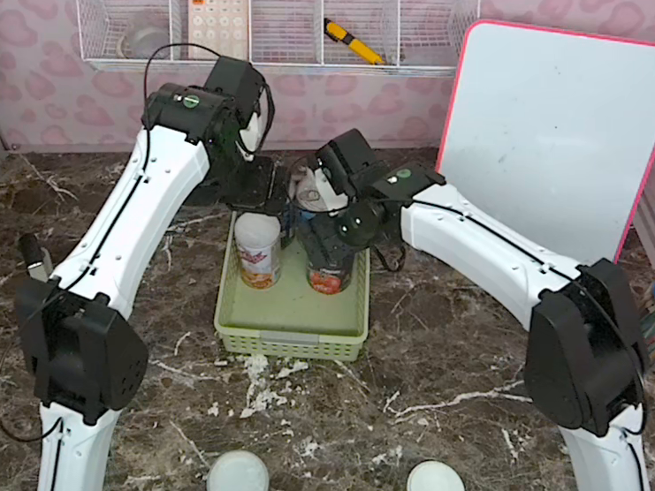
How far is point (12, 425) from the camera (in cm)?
90.6
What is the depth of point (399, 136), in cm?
125.9
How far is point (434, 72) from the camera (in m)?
0.970
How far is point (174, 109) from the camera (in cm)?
63.6
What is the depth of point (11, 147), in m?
1.272
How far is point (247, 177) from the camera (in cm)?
78.8
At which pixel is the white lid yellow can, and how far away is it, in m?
(239, 481), 0.717 m
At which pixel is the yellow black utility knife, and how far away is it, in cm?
(335, 33), 100.3 cm
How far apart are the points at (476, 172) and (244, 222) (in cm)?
34.2
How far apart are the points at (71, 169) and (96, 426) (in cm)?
70.6
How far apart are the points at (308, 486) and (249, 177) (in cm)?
40.4
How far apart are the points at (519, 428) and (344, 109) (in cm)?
60.8
